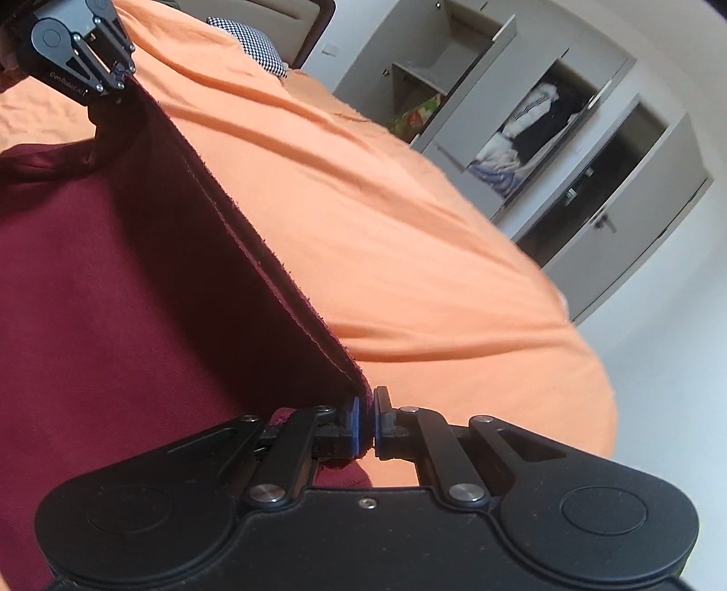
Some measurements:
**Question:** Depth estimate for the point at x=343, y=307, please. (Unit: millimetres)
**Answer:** I'd say 306 millimetres.

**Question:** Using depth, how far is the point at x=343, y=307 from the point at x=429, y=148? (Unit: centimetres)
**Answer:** Estimated: 275.0 centimetres.

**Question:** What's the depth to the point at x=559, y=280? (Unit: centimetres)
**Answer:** It's roughly 203.1 centimetres from the lens.

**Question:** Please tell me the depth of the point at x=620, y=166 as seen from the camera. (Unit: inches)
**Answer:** 80.3 inches, roughly.

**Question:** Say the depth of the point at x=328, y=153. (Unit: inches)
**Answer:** 19.3 inches, roughly.

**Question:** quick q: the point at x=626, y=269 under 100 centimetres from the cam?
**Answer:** no

